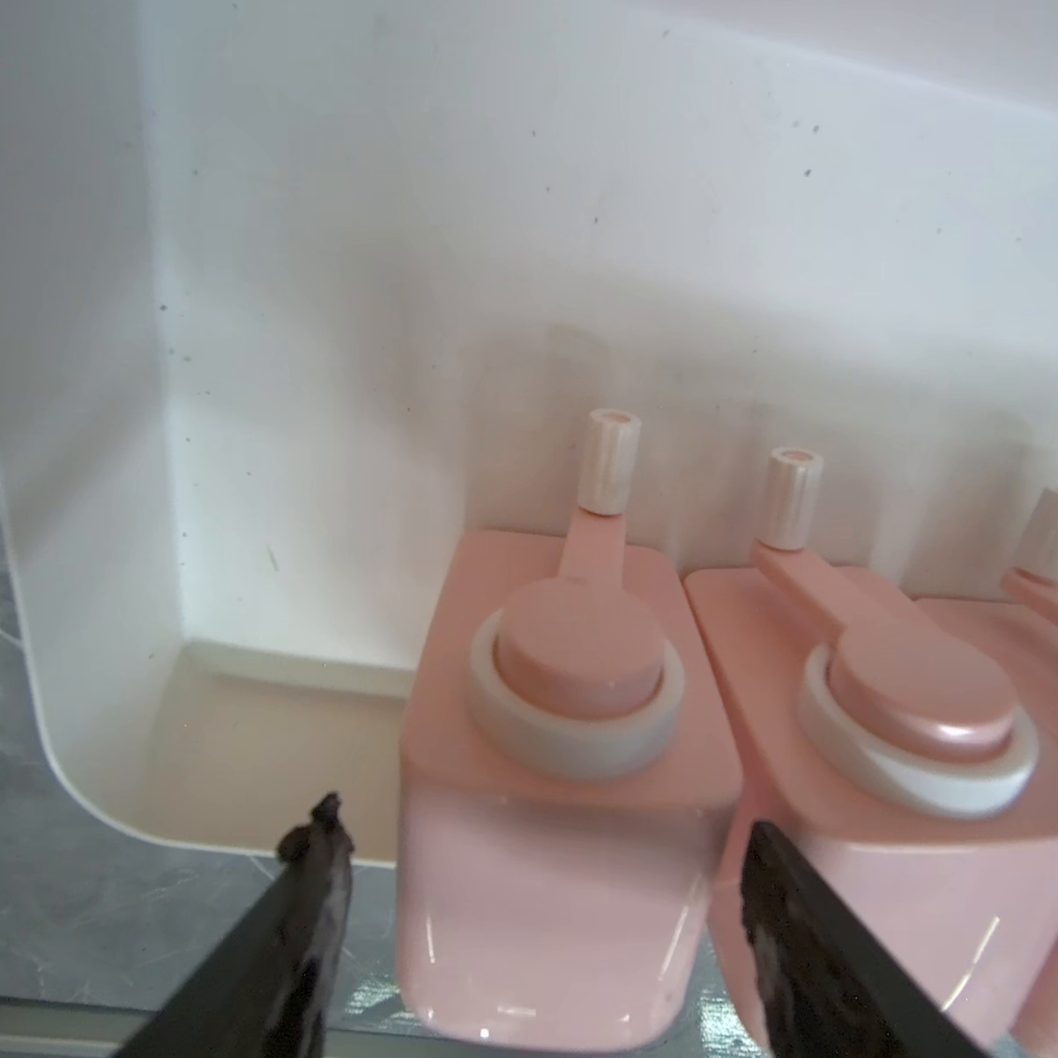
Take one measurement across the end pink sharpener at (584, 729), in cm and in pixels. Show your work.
True size ~ 5.1 cm
Opposite edges: (404, 725), (730, 734)
Size in pixels = sqrt((730 - 404)**2 + (734 - 725)**2) = 326 px
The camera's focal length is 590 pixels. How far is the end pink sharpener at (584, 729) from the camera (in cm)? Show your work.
Distance from the camera = focal length * true size / size in pixels = 590 * 5.1 / 326 = 9.2 cm
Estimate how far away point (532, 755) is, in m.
0.086
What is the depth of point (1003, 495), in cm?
15.2
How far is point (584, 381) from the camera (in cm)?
14.0
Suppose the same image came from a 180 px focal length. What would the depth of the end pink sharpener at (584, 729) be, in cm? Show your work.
Distance from the camera = focal length * true size / size in pixels = 180 * 5.1 / 326 = 2.8 cm
